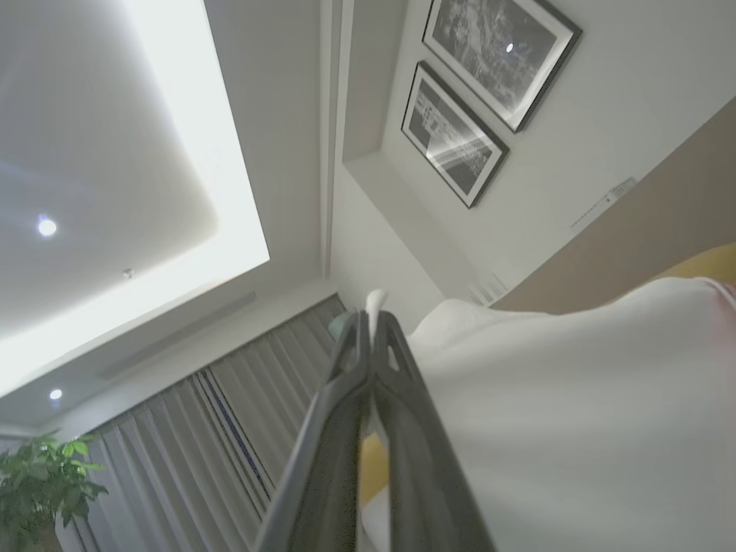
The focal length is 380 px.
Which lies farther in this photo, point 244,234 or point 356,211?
point 244,234

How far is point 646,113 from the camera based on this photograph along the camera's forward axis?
1.124 metres

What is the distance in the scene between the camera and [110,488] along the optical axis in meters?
3.081

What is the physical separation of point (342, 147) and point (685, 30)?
1656 millimetres

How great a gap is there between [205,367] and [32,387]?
1.306m

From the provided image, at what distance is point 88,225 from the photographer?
2158 mm

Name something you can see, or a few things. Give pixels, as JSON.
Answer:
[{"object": "garment", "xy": [606, 415]}]

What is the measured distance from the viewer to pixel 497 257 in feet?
6.450

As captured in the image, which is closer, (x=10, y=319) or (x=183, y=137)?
(x=183, y=137)

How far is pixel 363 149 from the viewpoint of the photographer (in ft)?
7.849

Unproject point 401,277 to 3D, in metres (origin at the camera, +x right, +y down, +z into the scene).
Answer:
(0.217, 0.012, 2.428)

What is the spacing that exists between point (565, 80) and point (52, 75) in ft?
6.471

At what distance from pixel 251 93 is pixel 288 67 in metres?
0.235

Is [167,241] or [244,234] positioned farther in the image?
[244,234]

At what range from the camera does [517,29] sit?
1327 mm

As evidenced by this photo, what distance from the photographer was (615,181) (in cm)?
128.8

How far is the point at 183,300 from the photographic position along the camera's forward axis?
2.977m

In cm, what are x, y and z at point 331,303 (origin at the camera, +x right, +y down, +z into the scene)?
(-39.2, 30.3, 405.3)
